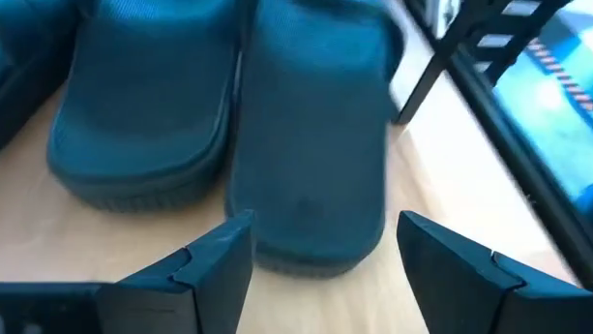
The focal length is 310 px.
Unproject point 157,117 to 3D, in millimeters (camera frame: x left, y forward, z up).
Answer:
(61, 138, 22)

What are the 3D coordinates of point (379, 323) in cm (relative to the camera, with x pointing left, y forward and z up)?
(-3.6, 13.4, -6.8)

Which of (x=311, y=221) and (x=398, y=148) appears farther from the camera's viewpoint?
(x=398, y=148)

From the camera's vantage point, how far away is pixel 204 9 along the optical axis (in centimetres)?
18.3

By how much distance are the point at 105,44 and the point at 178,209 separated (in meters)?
0.094

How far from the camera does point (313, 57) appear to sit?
0.538ft

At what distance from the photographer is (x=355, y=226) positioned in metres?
0.134

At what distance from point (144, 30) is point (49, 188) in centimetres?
9.2

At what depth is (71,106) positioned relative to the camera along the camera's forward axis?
5.46 inches

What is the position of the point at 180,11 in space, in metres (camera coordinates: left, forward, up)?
(0.066, 0.179, 0.089)

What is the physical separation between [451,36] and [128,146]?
17.2 cm

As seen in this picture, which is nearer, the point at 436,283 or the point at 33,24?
the point at 436,283

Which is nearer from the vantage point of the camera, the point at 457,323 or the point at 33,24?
the point at 457,323

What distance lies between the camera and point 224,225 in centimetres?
9.3

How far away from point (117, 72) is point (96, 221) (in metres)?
0.071

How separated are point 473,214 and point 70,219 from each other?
203 mm

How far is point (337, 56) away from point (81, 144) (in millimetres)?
127

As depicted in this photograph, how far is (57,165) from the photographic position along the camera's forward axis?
4.92 inches

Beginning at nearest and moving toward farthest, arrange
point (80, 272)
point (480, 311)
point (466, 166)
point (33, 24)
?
point (480, 311)
point (80, 272)
point (33, 24)
point (466, 166)

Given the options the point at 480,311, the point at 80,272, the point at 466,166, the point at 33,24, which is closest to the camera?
the point at 480,311

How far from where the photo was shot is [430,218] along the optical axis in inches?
6.61

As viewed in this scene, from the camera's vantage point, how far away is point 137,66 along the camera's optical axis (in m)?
0.155

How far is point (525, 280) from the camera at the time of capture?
0.061 metres
